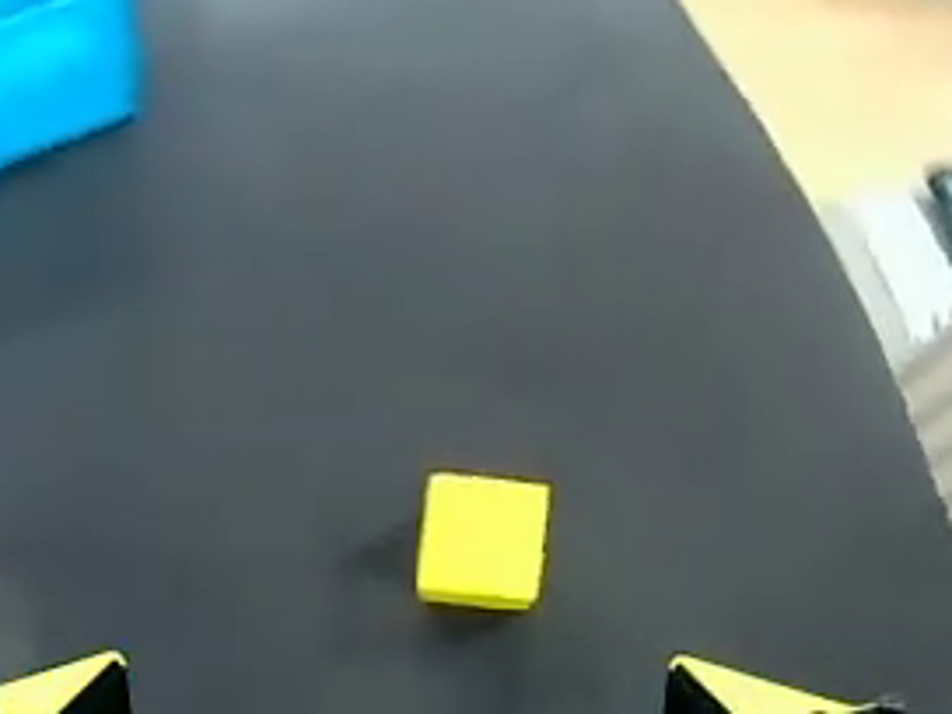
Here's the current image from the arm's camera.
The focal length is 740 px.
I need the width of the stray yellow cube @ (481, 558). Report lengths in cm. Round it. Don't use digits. Three centimetres
